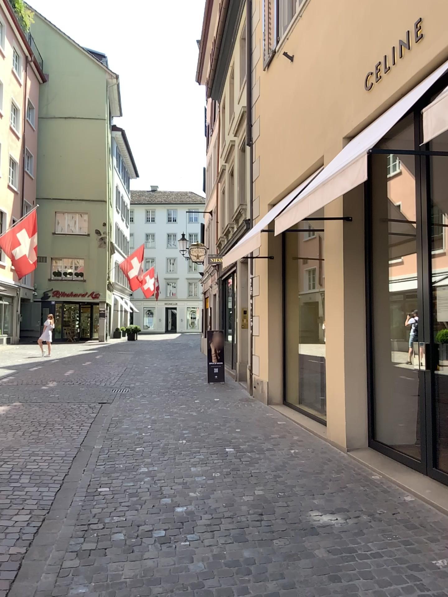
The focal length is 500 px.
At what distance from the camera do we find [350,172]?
368cm

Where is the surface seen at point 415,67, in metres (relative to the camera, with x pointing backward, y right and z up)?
(-4.18, 1.60, 1.92)

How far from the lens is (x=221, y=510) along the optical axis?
12.5ft

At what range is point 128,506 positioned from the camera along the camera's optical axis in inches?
155

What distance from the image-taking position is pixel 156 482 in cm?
445

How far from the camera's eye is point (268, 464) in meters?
4.91

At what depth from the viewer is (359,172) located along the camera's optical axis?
12.1 feet

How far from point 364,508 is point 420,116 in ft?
9.24

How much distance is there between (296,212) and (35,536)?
330cm

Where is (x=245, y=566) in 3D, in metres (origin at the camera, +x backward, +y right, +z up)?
(-2.98, 0.12, -1.61)

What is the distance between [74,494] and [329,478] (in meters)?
2.22

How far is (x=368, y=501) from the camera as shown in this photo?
3938 mm

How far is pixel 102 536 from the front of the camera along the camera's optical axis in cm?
344

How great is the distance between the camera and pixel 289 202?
15.4 feet

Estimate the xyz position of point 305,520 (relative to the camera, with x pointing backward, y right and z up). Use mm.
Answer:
(-3609, 585, -1619)
